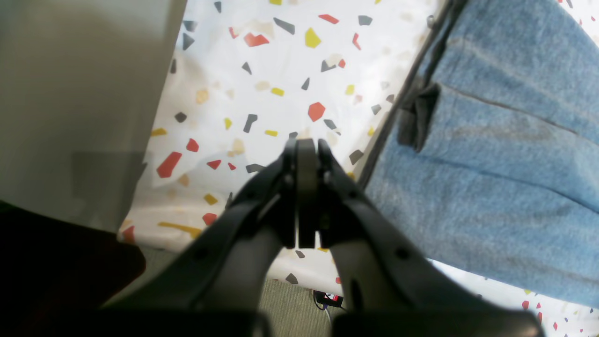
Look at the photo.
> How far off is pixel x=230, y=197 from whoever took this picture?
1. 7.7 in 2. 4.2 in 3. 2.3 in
1.
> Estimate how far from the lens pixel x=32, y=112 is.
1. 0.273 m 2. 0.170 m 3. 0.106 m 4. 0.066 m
2.
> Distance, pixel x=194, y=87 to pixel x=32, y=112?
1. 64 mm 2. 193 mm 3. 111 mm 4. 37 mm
3.
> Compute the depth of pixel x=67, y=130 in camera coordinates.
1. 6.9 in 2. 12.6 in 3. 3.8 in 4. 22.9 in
1.
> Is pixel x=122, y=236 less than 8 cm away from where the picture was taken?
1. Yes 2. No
2.
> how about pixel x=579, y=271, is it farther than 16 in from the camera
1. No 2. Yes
1.
